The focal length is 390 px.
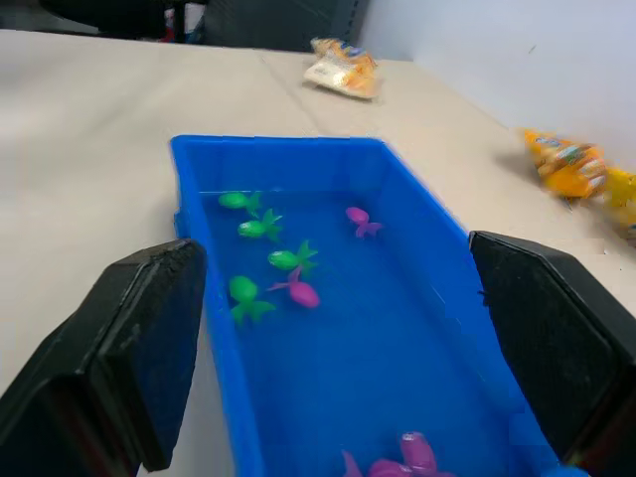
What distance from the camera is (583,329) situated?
0.062 meters

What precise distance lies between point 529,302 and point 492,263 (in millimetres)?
17

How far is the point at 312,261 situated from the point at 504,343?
0.741ft

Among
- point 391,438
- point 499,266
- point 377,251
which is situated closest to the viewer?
point 499,266

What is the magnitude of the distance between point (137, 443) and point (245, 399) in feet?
0.344

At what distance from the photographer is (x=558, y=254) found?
7.4 centimetres

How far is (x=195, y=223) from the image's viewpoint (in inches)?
9.25

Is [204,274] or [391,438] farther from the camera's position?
[391,438]

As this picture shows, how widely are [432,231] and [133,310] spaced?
274 mm

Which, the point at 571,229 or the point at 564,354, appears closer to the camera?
the point at 564,354

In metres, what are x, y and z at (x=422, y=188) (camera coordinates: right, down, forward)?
(0.087, -0.039, 0.322)

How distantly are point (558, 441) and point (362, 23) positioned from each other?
1131 millimetres

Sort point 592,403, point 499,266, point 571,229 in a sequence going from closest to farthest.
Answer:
point 592,403, point 499,266, point 571,229

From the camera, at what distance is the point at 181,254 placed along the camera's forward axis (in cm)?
8.4

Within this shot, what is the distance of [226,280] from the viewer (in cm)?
27.1

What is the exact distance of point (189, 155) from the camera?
1.001ft

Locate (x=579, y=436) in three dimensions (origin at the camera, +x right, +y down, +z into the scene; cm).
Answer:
(4.4, 3.4, 6.4)

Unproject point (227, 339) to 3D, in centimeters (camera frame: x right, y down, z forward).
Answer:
(-4.3, 4.9, 18.2)

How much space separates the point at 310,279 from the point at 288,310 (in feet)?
0.115

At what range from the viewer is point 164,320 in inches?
2.71

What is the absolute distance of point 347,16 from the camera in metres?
0.963

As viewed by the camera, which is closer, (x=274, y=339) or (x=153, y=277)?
(x=153, y=277)

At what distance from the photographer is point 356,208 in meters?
0.367
